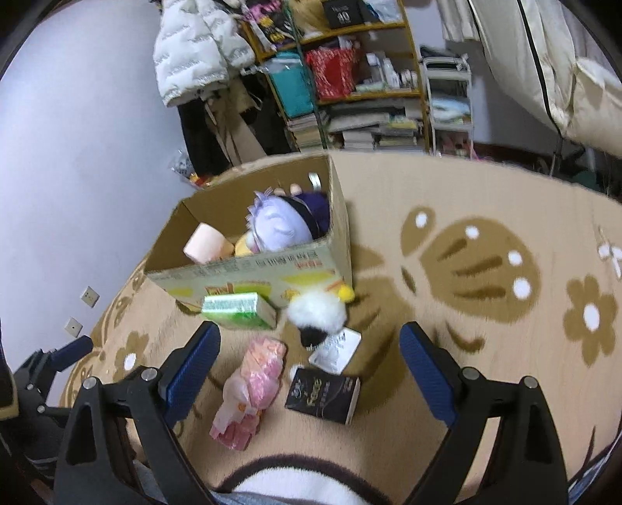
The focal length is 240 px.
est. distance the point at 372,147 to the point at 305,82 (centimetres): 44
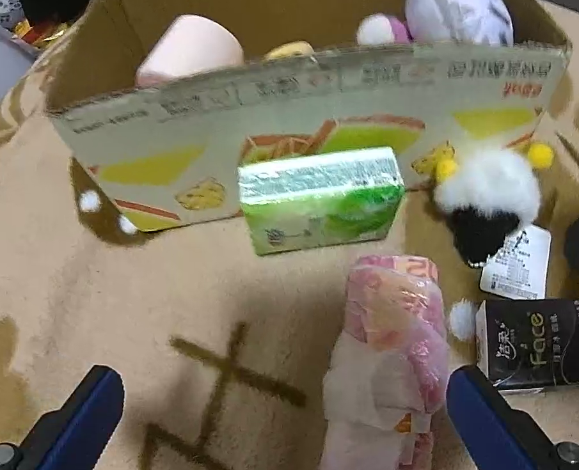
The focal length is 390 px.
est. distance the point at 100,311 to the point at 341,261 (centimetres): 14
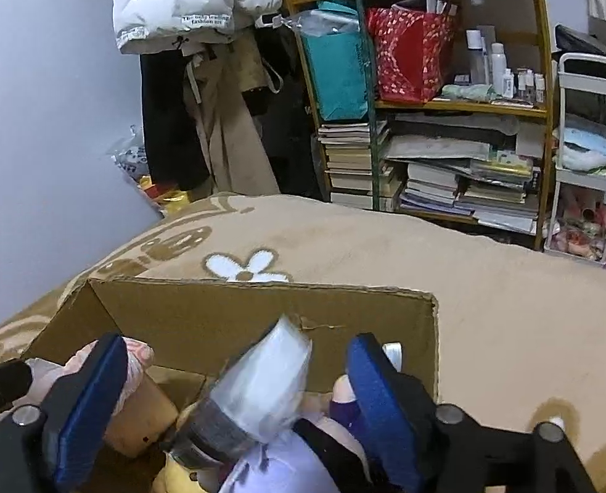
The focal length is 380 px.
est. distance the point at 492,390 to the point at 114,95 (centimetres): 130
